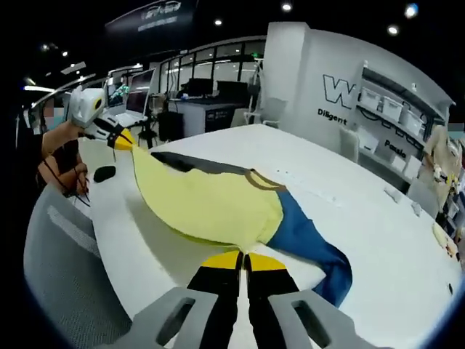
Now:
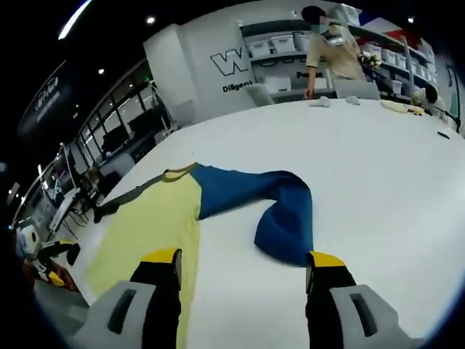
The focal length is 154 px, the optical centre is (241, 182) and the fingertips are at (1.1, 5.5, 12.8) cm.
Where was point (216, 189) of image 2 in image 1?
[291, 228]
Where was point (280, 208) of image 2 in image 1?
[328, 286]
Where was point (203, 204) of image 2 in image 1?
[276, 234]
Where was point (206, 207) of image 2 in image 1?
[276, 239]
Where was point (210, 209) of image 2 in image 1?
[277, 243]
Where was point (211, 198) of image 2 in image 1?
[285, 236]
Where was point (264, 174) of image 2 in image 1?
[329, 245]
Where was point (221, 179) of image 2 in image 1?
[299, 221]
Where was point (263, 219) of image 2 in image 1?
[315, 288]
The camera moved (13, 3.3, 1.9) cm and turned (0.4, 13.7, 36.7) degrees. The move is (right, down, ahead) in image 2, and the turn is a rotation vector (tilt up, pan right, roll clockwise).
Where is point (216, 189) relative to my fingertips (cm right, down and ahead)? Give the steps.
In image 1: (291, 228)
Lens distortion: too large to triangulate
Depth ~ 31.6 cm
Right of the camera = (x - centre x) * depth / focal length = (216 - 241) * 31.6 / 154 = -5.1 cm
Down from the camera = (y - centre y) * depth / focal length = (189 - 182) * 31.6 / 154 = 1.4 cm
From the fingertips = (right, down, depth) - fingertips = (-5.1, 1.4, 31.6) - (1.1, 5.5, 12.8) = (-6.2, -4.1, 18.8) cm
Would the fingertips close on that exact spot? no
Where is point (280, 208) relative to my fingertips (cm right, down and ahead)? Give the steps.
In image 1: (328, 286)
Lens distortion: too large to triangulate
Depth ~ 21.3 cm
Right of the camera ~ 5.7 cm
Down from the camera ~ 3.7 cm
From the fingertips = (right, down, depth) - fingertips = (5.7, 3.7, 21.3) - (1.1, 5.5, 12.8) = (4.6, -1.8, 8.5) cm
Would the fingertips close on that exact spot? no
